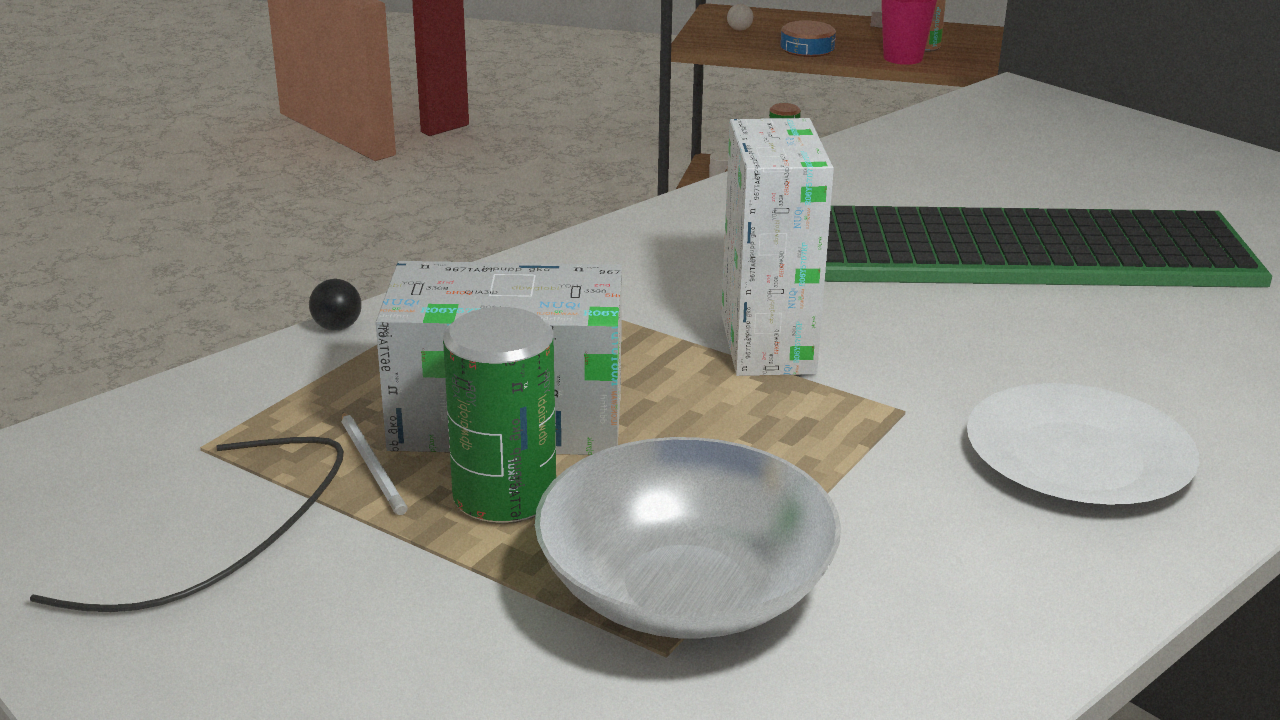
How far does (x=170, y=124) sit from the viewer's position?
3626 millimetres

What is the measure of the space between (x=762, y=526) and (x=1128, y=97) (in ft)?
3.025

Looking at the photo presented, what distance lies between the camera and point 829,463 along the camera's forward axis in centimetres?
99.3

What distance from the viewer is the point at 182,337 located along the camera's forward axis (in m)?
2.691

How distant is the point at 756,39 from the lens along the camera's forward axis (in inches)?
94.52

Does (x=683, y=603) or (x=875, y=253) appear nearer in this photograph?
(x=683, y=603)

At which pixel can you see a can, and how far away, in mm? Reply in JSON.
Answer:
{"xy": [500, 412], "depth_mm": 884}

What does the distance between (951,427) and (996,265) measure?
24.5 centimetres

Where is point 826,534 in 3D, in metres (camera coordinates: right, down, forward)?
(0.107, 0.100, 0.858)

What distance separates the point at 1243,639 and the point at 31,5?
13.085 ft

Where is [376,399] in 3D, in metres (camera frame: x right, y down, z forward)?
(-0.187, 0.028, 1.058)

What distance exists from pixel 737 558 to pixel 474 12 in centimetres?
373.9

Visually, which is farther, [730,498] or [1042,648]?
[730,498]

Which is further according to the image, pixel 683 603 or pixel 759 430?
pixel 759 430

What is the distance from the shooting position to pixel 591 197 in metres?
3.266

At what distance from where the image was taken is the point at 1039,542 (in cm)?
92.3

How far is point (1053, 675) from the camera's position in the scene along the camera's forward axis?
2.679 feet

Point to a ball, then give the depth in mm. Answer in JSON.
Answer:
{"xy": [335, 304], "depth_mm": 1127}

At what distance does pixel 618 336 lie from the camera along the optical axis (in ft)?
3.187
